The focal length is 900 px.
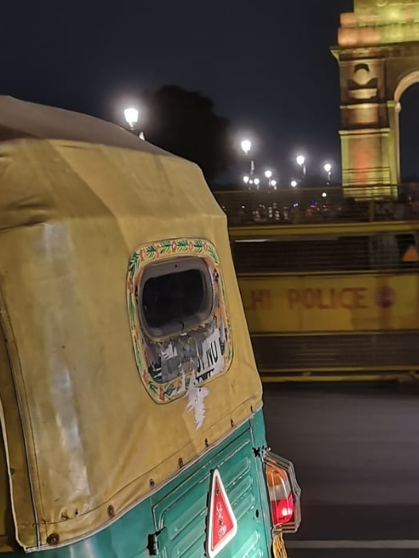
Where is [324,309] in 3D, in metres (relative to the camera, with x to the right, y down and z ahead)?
(1.65, 0.43, 12.79)

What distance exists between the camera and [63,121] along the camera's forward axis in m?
3.45

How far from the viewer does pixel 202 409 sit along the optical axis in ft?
11.7

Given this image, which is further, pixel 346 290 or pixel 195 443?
pixel 346 290

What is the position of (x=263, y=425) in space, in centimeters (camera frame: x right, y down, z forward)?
(25, 69, 419)

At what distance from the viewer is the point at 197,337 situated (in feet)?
12.1

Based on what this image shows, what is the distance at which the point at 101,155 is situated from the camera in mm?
3268

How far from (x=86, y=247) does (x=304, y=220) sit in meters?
16.5

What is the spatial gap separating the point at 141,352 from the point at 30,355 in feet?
1.97

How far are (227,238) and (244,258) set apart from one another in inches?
356

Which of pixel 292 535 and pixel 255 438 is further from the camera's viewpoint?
pixel 292 535

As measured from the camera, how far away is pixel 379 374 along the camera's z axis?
12580 millimetres

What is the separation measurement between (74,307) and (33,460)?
477 mm

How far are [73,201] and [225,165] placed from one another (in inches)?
2757

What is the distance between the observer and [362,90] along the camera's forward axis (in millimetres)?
60902

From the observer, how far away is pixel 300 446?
9.74 m

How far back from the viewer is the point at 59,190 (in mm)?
2865

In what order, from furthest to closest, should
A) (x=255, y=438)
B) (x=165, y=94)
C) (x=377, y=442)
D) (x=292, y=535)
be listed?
(x=165, y=94)
(x=377, y=442)
(x=292, y=535)
(x=255, y=438)

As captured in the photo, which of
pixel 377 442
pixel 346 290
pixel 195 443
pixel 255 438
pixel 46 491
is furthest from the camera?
pixel 346 290

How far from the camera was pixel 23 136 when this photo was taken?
2.83m

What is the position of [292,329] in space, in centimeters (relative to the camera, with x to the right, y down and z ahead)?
(121, 73, 1300)

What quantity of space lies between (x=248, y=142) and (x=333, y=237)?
35.5m

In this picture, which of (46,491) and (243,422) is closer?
(46,491)
